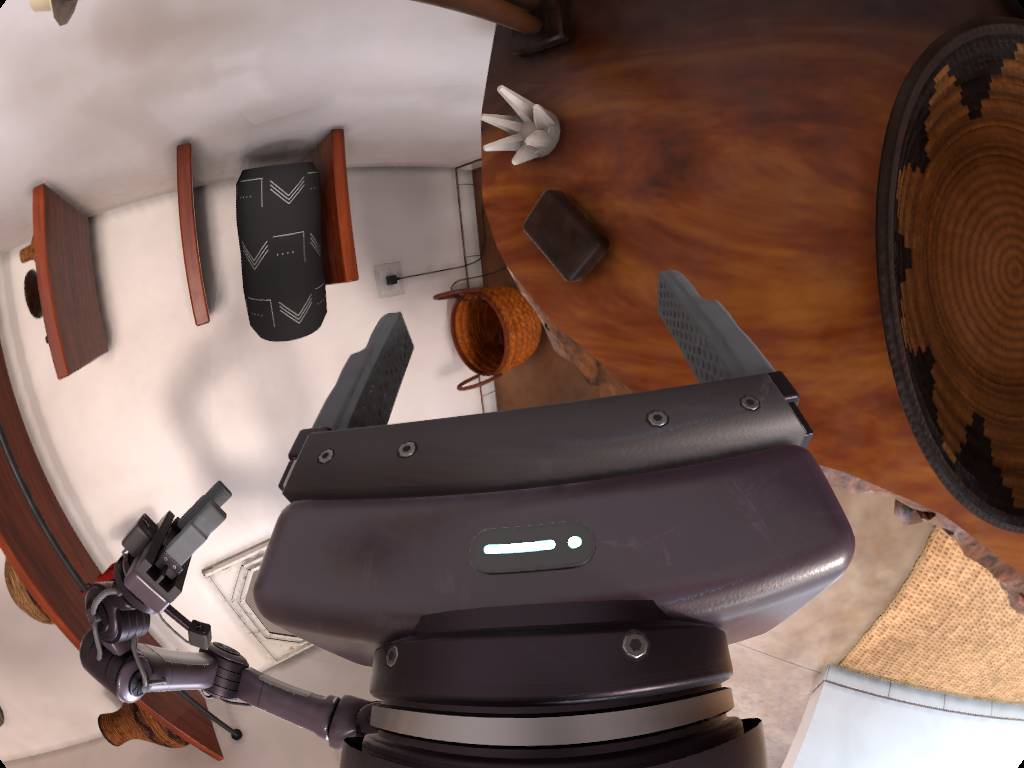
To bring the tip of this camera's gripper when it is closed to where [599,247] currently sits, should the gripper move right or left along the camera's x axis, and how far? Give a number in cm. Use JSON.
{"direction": "right", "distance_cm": 7.5}

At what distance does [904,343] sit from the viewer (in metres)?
0.13

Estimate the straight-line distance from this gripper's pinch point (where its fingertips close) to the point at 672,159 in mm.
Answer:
248

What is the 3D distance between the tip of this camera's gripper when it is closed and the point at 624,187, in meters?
0.25

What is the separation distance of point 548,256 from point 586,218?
57 millimetres

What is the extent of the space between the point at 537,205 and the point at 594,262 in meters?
0.09

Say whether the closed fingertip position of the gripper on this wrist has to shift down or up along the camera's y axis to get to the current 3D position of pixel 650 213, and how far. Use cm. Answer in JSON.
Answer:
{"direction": "up", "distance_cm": 12.7}

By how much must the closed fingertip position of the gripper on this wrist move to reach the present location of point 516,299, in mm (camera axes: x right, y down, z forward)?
(9, -288, 1265)

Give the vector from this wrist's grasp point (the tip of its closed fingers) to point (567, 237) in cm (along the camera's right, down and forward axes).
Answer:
(4.7, -11.3, 19.8)

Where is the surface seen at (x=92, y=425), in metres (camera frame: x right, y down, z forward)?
(-1.301, 0.129, 0.664)

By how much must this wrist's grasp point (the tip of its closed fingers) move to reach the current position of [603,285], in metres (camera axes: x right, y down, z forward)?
(0.087, -0.070, 0.221)

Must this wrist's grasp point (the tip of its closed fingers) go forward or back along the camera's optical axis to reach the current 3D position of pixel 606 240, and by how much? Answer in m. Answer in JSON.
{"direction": "forward", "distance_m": 0.188}

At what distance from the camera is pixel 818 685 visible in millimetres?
855

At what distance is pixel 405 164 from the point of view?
1276mm

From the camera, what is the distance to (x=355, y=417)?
11.2 cm

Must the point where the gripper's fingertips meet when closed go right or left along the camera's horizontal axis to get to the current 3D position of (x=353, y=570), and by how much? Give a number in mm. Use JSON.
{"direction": "left", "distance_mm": 34}

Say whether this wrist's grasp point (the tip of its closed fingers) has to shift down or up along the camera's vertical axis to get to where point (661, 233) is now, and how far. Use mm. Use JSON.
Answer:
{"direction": "up", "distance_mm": 107}

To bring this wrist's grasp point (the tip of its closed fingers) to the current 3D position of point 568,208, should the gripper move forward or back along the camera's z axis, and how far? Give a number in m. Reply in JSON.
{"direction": "forward", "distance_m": 0.190}

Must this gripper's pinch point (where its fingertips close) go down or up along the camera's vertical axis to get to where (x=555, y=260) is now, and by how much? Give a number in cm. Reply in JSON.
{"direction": "up", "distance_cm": 9.5}

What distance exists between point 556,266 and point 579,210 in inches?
2.51
